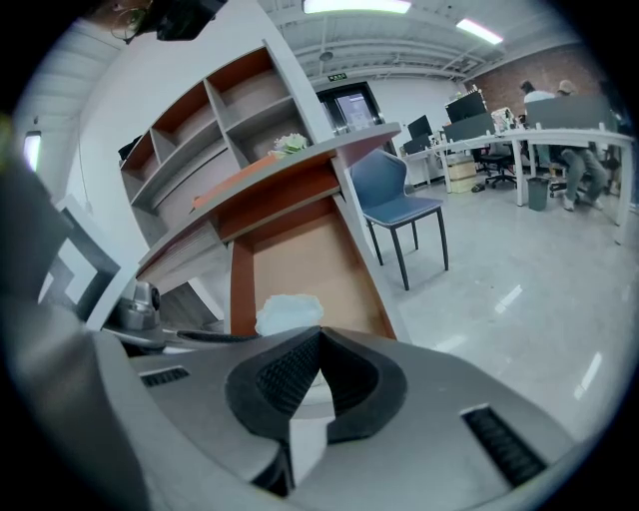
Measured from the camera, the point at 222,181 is 54.9 centimetres away.
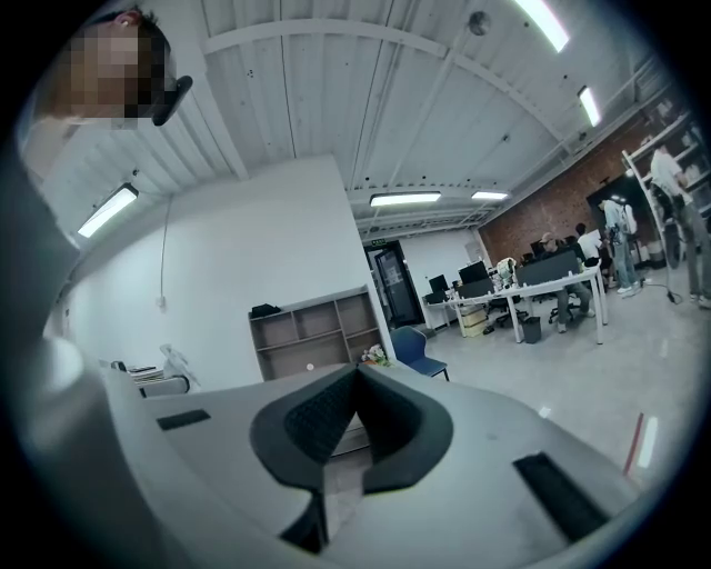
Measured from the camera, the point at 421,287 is 425.2 centimetres away.
